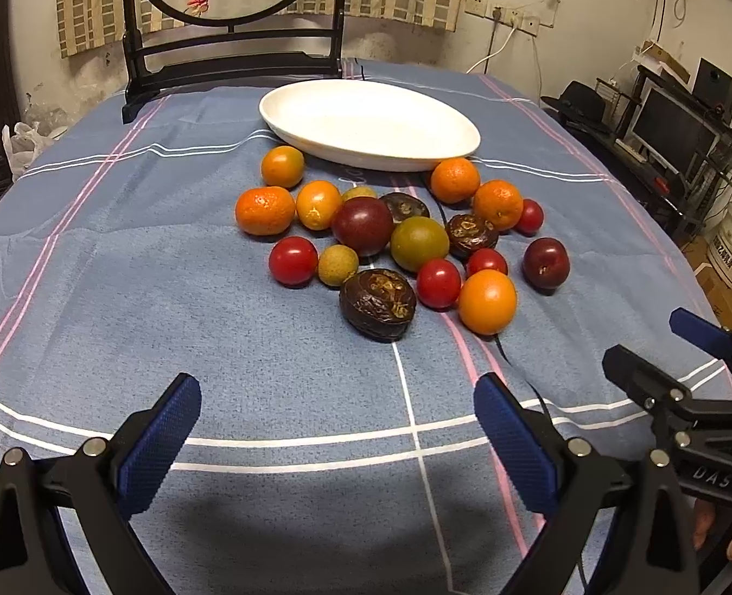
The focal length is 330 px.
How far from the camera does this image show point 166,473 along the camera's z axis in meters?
0.072

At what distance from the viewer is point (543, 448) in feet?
0.227

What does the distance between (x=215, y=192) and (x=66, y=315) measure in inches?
6.32

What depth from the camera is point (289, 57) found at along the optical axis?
1.386 feet

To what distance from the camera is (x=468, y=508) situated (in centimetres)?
13.2

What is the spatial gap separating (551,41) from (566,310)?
1.421 m

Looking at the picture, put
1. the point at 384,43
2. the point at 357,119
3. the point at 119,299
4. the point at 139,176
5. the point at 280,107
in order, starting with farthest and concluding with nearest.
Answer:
the point at 384,43
the point at 357,119
the point at 280,107
the point at 139,176
the point at 119,299

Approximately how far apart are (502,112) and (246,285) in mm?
561

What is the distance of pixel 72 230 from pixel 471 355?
1.084 feet

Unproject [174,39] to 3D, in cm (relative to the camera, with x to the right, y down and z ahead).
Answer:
(-64.7, -90.3, 75.4)

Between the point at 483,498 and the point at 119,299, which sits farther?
the point at 119,299

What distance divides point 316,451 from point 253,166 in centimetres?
25.2

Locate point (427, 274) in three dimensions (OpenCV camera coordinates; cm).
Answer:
(3.7, -1.4, 19.7)

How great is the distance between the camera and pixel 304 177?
0.929 feet

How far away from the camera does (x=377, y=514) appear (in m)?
0.128

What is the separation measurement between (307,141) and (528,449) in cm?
27.2

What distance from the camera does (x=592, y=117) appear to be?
928mm

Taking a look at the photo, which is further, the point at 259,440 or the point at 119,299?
the point at 119,299

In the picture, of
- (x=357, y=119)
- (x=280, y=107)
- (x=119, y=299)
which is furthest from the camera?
(x=357, y=119)

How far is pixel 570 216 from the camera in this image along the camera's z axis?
1.031ft

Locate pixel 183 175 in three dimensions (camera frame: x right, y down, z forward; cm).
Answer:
(-17.2, -11.5, 26.7)

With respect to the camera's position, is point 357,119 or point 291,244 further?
point 357,119

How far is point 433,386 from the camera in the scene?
0.570ft
